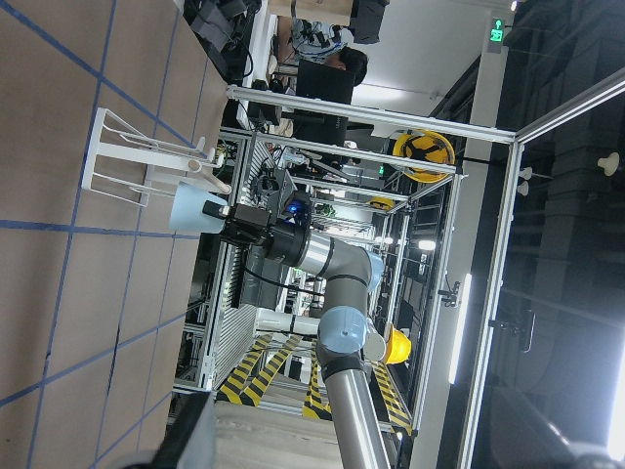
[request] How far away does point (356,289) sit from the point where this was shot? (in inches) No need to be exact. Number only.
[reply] 30
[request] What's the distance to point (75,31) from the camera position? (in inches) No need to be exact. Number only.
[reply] 24
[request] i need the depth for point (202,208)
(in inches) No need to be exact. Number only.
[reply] 27
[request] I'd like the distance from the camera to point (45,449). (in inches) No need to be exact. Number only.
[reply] 29
